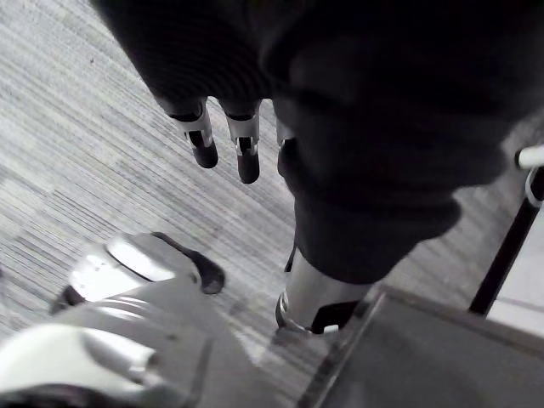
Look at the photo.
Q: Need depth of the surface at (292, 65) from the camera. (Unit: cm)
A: 5.5cm
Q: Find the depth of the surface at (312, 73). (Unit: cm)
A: 5.2cm
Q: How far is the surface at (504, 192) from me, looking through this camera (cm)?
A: 76.4cm
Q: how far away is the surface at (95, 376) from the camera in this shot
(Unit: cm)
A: 11.6cm
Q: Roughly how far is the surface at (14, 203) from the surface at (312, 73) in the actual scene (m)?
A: 0.690m
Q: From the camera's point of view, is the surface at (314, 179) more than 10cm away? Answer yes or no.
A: No
